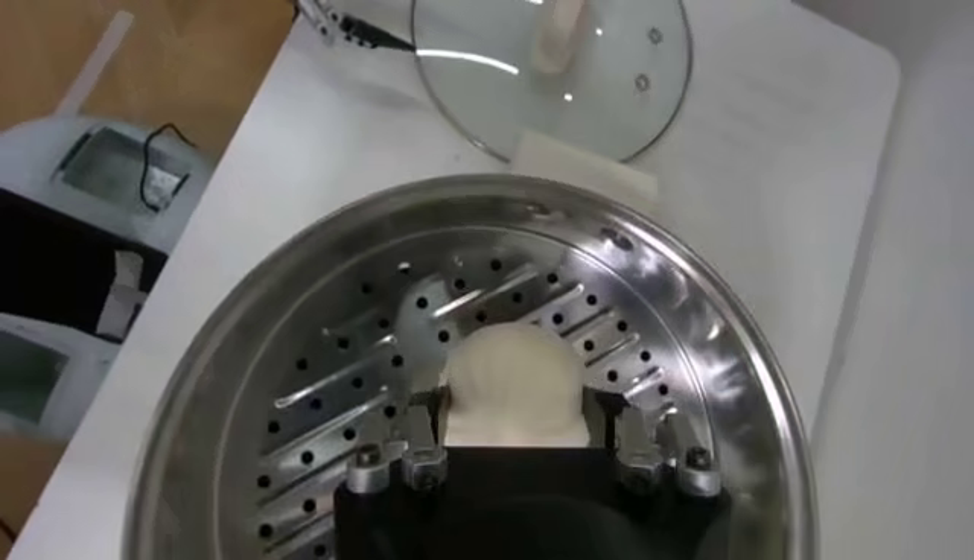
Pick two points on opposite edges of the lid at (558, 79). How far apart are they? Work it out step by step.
Actual span ≈ 26.3 cm
Endpoints: (423, 79), (687, 79)
Apparent span = 687 − 423 = 264 px
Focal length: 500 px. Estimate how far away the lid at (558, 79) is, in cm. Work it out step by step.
Distance from the camera = focal length × actual span ÷ apparent span = 500 × 26.3 ÷ 264 = 49.8 cm
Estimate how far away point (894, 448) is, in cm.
39.8
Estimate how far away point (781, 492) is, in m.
0.24
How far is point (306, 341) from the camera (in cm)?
27.6
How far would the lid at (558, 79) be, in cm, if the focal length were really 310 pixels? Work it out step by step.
Distance from the camera = focal length × actual span ÷ apparent span = 310 × 26.3 ÷ 264 = 30.9 cm
